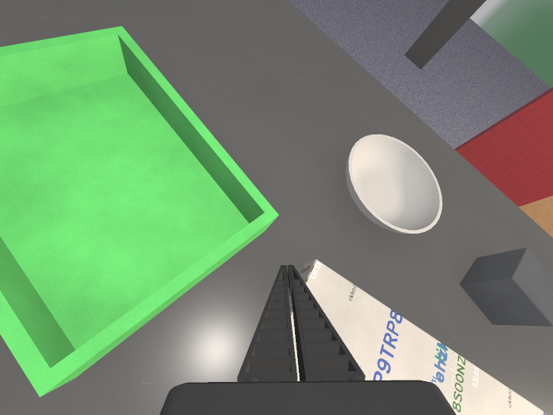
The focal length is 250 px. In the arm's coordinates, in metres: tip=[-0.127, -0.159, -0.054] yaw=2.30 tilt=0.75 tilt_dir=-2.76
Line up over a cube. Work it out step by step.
Cube: pixel (511, 288)
Going straight down, the gripper lands at: (282, 271)
Error right in the picture ≈ 0.181 m
Error up in the picture ≈ -0.013 m
Picture right, in the arm's axes = (cos(yaw), sin(yaw)) = (cos(2.30), sin(2.30)) = (-0.666, 0.746)
Picture up, in the arm's axes = (-sin(yaw), cos(yaw)) = (-0.746, -0.666)
Move = error right × picture right + error up × picture up = 0.181 × (-0.666, 0.746) + (-0.013) × (-0.746, -0.666) = (-0.111, 0.144) m
New position = tip + move = (-0.127, -0.159) + (-0.111, 0.144) = (-0.238, -0.015) m
Length of the move = √((-0.111)² + 0.144²) = 0.182 m
Lined up already (within 0.02 m)? 0.182 ≥ 0.02, so no
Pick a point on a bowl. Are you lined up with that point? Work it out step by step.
Bowl: pixel (393, 184)
Going straight down, the gripper lands at: (282, 271)
Error right in the picture ≈ 0.120 m
Error up in the picture ≈ 0.090 m
Picture right, in the arm's axes = (cos(yaw), sin(yaw)) = (cos(2.30), sin(2.30)) = (-0.666, 0.746)
Picture up, in the arm's axes = (-sin(yaw), cos(yaw)) = (-0.746, -0.666)
Move = error right × picture right + error up × picture up = 0.120 × (-0.666, 0.746) + 0.090 × (-0.746, -0.666) = (-0.147, 0.030) m
New position = tip + move = (-0.127, -0.159) + (-0.147, 0.030) = (-0.274, -0.129) m
Length of the move = √((-0.147)² + 0.030²) = 0.150 m
Lined up (within 0.02 m)? 0.150 ≥ 0.02, so no
